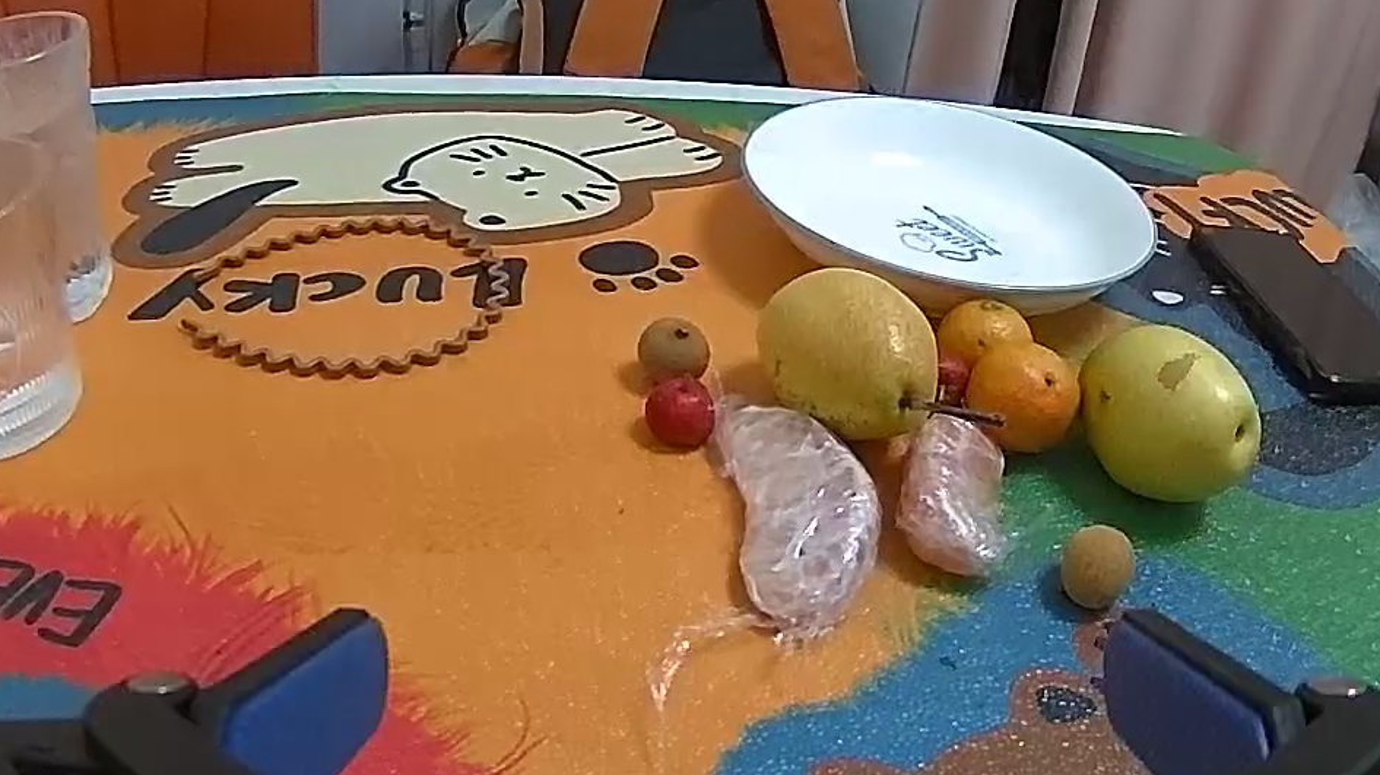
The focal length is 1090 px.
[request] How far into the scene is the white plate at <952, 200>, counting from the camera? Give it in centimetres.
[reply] 58.0 centimetres.
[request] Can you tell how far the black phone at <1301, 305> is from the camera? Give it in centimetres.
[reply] 52.4 centimetres.
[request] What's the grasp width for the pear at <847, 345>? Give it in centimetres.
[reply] 7.2 centimetres.
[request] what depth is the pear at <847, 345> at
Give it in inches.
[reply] 14.7 inches.
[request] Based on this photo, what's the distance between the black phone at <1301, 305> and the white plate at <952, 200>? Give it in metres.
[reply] 0.199 metres.
